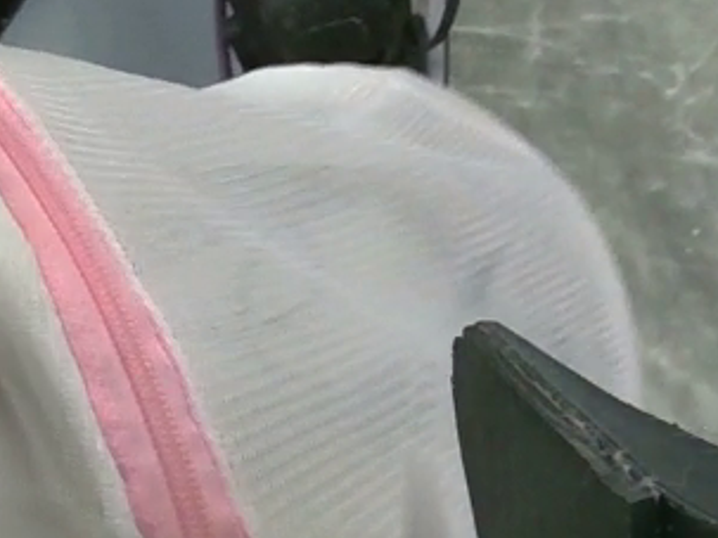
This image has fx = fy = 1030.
Given the spot at (686, 105) and the pink zipper at (138, 392), the farther one from the lens is the spot at (686, 105).
The actual distance between the spot at (46, 181) and the spot at (84, 5) is close to 693 mm.
The camera's distance to the spot at (46, 181) comes out to 136 mm.
The camera's distance to the spot at (10, 250) comes out to 133 mm.
Going straight from the spot at (10, 250) to the pink zipper at (138, 392) covers 26 mm.
The distance of the spot at (686, 105) from the spot at (39, 43) is about 477 mm.
